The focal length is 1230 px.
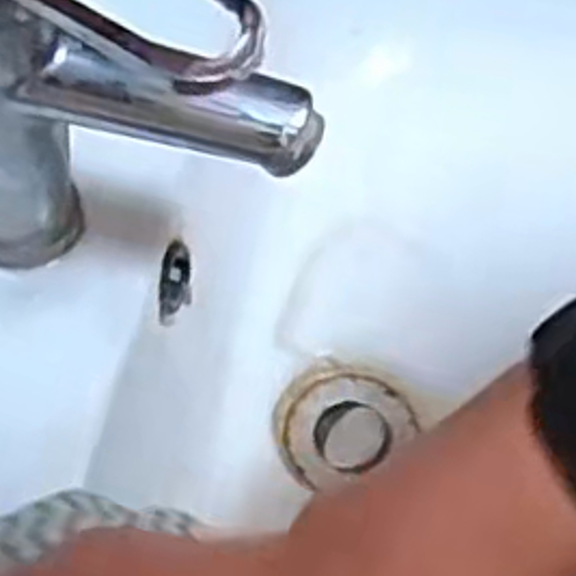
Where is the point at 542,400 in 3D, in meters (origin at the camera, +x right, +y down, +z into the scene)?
(0.067, 0.029, 0.340)

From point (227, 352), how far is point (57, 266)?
0.481 feet

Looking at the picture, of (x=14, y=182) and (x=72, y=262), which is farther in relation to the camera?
(x=72, y=262)

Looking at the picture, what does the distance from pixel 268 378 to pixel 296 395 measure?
0.64 inches

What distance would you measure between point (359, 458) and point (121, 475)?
0.354 feet

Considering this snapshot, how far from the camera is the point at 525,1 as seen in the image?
602mm

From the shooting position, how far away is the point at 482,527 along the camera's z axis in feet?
1.124

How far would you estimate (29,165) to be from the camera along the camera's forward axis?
1.357ft

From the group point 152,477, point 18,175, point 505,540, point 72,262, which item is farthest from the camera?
point 152,477

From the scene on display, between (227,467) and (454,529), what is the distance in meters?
0.246

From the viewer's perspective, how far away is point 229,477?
22.66 inches

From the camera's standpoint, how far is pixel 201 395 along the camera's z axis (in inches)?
23.10

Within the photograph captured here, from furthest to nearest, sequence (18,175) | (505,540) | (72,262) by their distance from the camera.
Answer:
(72,262) > (18,175) > (505,540)

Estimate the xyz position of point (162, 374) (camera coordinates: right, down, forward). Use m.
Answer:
(-0.059, 0.041, 0.585)

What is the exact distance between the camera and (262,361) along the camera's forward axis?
1.955ft

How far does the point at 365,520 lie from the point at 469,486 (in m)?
0.029

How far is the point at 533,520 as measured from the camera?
0.342m

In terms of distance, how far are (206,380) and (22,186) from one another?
7.56 inches

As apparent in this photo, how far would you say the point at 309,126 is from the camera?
1.241 feet

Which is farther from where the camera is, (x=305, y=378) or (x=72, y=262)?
(x=305, y=378)

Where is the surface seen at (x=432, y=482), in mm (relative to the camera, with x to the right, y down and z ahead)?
(39, 52, 347)

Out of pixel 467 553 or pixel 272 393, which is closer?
pixel 467 553

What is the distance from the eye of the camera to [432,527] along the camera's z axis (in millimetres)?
344
